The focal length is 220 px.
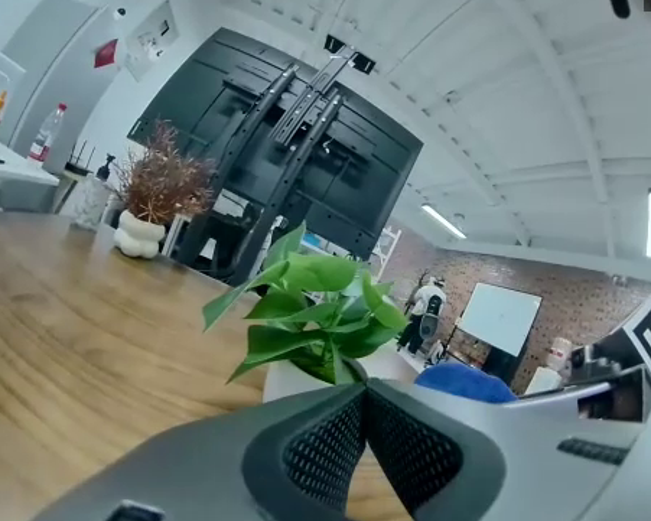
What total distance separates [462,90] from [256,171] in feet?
7.075

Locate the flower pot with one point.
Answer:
[285,378]

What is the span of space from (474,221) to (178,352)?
467.2 cm

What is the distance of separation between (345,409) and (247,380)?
0.211m

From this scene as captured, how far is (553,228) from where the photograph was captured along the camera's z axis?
2.358 m

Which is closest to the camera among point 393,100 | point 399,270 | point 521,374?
point 393,100

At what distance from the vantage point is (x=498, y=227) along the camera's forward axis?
3.318m

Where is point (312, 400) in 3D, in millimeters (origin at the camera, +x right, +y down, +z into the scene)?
(-7, 59, 82)

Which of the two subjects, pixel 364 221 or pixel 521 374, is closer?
pixel 364 221

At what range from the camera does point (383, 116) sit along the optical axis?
3.016 ft

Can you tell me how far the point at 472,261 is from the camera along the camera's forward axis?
154.09 inches

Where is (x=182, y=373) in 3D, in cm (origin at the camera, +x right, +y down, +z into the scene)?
(-15.7, 11.6, 20.2)

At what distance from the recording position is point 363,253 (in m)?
0.913

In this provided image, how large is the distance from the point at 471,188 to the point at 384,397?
12.258 ft

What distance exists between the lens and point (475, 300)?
10.076 feet

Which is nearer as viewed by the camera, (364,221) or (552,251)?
(364,221)

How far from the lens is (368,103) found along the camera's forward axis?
0.907 m

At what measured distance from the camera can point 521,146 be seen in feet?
5.503
